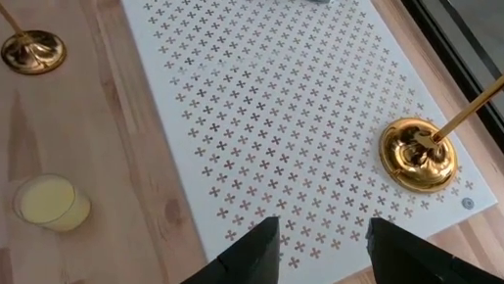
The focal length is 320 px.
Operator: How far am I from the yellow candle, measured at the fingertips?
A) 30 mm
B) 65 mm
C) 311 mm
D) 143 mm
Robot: C
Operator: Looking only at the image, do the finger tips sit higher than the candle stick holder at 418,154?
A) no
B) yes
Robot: A
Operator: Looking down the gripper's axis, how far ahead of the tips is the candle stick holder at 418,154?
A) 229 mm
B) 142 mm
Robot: B
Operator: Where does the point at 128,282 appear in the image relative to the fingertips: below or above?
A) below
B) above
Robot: A
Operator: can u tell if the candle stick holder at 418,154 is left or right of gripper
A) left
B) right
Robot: B
